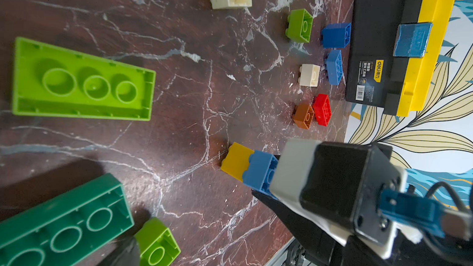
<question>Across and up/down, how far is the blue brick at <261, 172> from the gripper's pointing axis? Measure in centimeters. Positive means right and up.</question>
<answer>1.8, -2.9</answer>
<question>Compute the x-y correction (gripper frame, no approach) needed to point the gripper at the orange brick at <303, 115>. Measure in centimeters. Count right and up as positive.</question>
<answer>10.2, -5.0</answer>
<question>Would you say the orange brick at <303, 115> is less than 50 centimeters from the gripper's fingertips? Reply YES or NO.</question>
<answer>YES</answer>
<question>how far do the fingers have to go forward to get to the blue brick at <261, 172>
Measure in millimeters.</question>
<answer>86</answer>
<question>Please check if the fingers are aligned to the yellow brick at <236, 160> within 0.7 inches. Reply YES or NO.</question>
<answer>NO</answer>
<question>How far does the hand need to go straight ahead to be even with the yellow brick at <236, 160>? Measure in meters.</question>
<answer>0.120</answer>
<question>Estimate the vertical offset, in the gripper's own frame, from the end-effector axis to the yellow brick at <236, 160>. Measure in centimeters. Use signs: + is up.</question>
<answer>-4.2</answer>
